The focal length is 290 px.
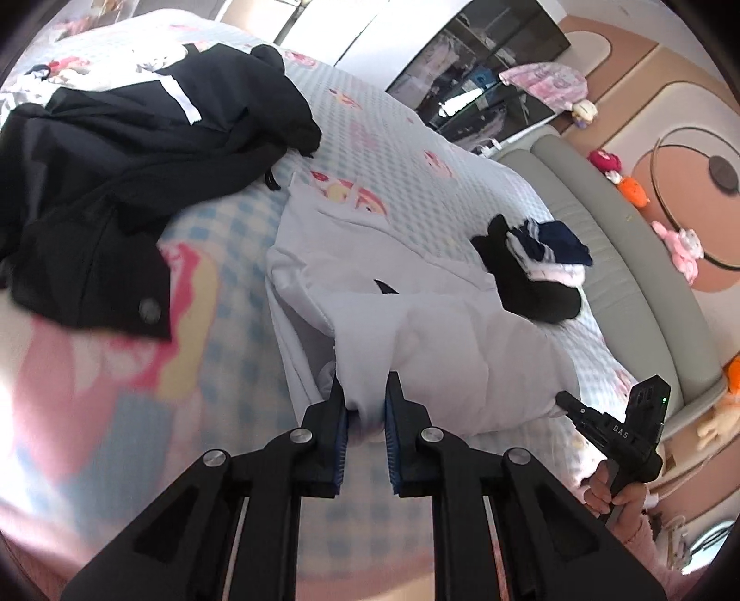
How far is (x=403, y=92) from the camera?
5.119 ft

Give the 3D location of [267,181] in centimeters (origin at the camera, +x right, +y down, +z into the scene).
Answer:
(-10.7, -14.1, 28.6)

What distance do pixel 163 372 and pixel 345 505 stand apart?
131mm

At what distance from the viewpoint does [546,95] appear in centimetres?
109.7

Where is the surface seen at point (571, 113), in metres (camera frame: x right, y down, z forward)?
(1.208, -1.124, 1.016)

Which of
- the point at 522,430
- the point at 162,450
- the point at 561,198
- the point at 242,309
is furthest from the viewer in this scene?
the point at 561,198

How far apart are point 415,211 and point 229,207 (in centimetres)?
35.4

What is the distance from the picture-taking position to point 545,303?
52.8 cm

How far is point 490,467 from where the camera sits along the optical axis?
0.063 m

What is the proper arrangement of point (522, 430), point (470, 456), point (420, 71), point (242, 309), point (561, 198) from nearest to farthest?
point (470, 456) → point (242, 309) → point (522, 430) → point (561, 198) → point (420, 71)

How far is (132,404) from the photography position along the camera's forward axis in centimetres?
8.7

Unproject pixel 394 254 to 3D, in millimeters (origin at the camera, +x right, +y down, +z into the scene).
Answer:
(33, -56, 294)

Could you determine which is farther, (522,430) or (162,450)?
(522,430)

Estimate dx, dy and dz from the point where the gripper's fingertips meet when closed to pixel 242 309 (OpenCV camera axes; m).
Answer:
(-0.080, -0.034, 0.047)

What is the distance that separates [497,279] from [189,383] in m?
0.552

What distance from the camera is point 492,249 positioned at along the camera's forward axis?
0.559 metres

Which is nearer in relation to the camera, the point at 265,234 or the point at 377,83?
the point at 265,234

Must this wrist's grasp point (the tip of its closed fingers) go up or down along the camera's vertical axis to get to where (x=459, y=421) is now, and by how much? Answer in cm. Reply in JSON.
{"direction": "down", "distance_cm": 4.5}

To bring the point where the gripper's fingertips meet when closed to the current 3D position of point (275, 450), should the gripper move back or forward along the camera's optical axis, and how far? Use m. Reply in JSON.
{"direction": "back", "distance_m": 0.063}

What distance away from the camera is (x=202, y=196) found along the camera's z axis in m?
0.200

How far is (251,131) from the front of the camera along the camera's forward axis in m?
0.274

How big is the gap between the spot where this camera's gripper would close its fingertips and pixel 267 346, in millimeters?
81

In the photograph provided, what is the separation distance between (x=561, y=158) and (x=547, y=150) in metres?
0.108

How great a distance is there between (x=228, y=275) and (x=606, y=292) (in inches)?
43.66

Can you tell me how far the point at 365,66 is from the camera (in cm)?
136.4

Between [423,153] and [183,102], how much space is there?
0.757 metres
